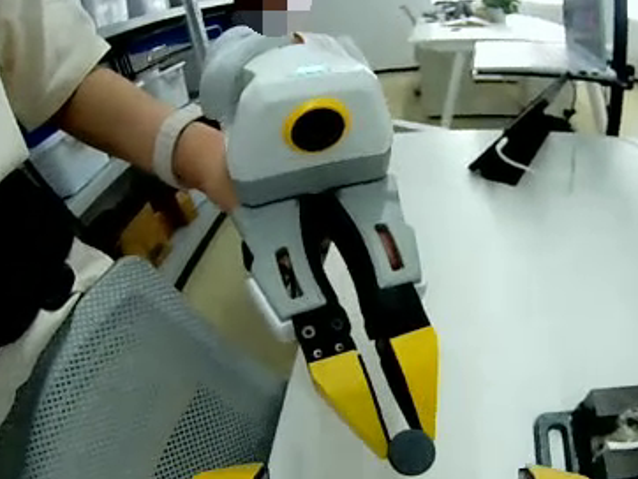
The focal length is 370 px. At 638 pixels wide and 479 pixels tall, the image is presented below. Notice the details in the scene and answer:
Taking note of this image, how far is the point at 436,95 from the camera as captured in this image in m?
2.750

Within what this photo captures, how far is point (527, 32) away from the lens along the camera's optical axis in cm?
183.9

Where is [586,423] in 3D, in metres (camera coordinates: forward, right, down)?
(0.161, 0.157, 0.107)

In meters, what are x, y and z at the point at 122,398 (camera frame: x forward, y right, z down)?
(0.201, -0.131, 0.094)

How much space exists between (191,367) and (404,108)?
10.994ft

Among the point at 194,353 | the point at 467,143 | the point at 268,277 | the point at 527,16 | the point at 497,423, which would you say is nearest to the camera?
the point at 268,277

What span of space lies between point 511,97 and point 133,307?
11.266 feet

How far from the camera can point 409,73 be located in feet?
13.860

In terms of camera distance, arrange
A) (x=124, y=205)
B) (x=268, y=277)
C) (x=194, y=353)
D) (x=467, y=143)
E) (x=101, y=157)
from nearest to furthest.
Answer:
(x=268, y=277)
(x=194, y=353)
(x=467, y=143)
(x=101, y=157)
(x=124, y=205)

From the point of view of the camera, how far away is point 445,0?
3057mm

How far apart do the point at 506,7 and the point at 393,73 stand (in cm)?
215.6

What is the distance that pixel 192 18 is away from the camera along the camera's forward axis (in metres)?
1.738

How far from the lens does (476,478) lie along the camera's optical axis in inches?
7.15

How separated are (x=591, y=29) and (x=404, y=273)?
0.726 metres

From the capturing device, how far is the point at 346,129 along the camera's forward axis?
155 millimetres

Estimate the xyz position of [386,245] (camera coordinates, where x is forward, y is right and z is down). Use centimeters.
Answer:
(17.4, 3.2, 0.3)

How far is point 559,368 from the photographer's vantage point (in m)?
0.222

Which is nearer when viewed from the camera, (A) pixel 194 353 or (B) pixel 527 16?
(A) pixel 194 353

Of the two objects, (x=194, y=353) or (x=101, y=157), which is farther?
(x=101, y=157)

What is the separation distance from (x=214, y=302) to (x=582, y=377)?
61.03 inches

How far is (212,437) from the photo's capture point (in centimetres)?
23.7

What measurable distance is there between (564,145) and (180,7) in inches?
91.79

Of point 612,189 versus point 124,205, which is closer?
point 612,189
